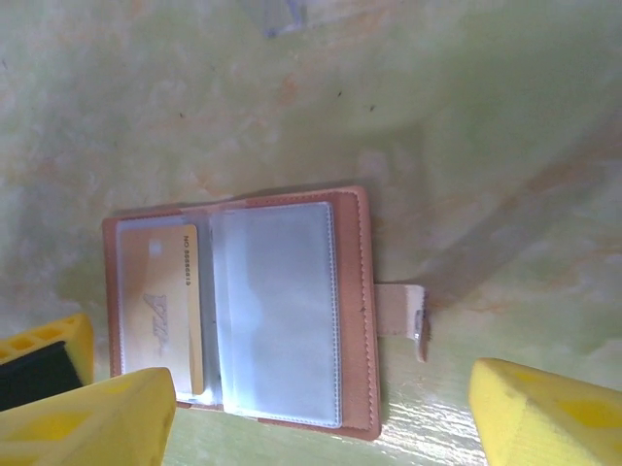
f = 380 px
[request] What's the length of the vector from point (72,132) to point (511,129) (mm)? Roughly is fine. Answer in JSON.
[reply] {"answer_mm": 255}
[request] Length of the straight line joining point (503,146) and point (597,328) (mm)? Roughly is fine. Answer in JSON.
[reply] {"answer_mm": 72}
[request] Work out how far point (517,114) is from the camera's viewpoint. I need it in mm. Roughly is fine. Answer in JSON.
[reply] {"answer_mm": 139}
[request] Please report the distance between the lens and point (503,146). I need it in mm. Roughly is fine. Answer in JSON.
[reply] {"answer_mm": 141}
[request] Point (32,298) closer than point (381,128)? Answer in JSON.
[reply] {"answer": false}
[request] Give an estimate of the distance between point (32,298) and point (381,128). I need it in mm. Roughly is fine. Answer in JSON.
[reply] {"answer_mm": 261}
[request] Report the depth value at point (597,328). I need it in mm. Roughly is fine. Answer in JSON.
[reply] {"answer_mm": 128}
